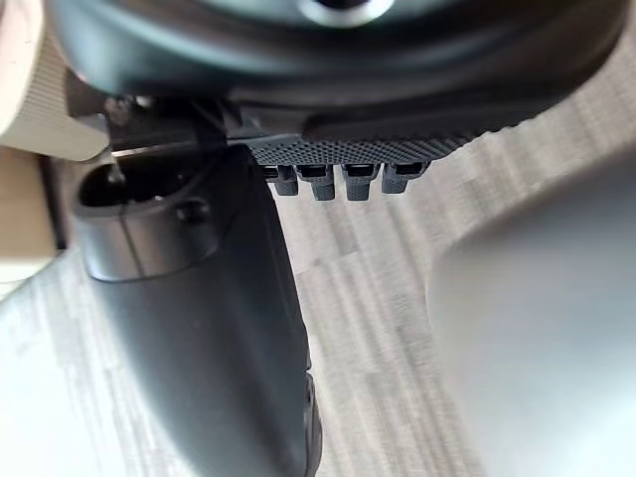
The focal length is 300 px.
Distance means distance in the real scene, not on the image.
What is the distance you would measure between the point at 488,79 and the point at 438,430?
0.646 m

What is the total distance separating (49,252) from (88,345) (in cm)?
36.8

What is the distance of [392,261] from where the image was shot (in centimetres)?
59.4

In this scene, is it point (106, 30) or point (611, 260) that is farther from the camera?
point (611, 260)

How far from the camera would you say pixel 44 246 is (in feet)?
3.257

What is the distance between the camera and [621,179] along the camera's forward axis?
6.5 centimetres

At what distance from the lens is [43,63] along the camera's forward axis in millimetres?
671

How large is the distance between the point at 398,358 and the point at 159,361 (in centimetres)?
59.6

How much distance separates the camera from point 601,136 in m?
0.448

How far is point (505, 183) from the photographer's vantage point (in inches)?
19.99

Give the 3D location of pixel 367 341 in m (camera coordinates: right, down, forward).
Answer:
(0.086, 0.204, 0.613)

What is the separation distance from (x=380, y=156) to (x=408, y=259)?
516 millimetres

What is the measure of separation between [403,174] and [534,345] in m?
0.074

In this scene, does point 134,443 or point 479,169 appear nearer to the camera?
point 479,169

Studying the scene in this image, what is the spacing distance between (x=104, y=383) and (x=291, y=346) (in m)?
1.349

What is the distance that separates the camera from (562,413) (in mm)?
60

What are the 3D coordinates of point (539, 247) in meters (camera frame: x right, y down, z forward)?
(0.050, 0.001, 0.070)

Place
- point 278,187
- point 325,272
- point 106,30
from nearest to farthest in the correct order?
point 106,30
point 278,187
point 325,272

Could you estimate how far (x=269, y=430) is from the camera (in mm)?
63

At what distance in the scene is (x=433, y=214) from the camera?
559 mm

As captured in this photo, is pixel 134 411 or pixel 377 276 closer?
pixel 377 276

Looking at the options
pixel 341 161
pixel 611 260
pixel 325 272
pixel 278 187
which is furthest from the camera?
pixel 325 272

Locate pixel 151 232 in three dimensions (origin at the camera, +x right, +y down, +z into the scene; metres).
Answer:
(-0.025, -0.001, 0.043)
